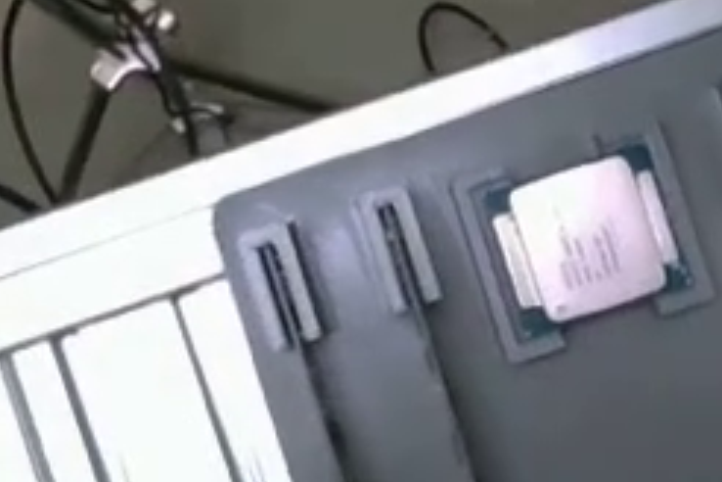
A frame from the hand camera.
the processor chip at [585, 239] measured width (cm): 4.9
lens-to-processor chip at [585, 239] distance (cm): 33.7
